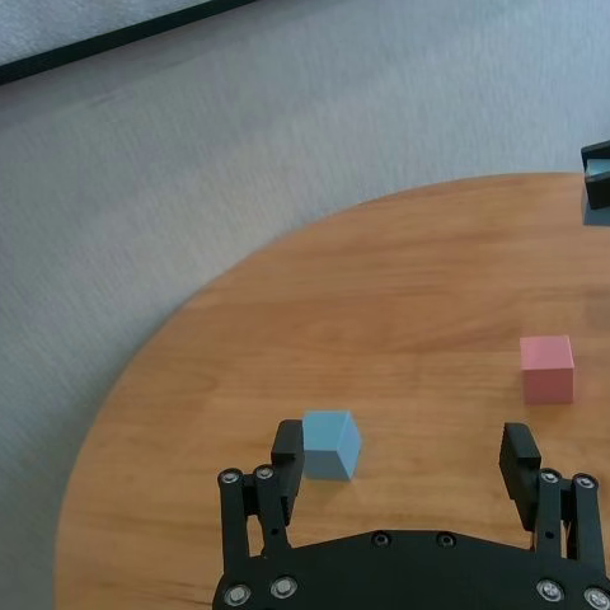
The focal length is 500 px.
To grasp the pink block seen at (548, 369), the gripper must open about 30 mm.
In the real world, the longest dimension of the pink block seen at (548, 369) is about 42 mm.
distance from the pink block seen at (548, 369) to the light blue block seen at (332, 446) is roughly 136 mm
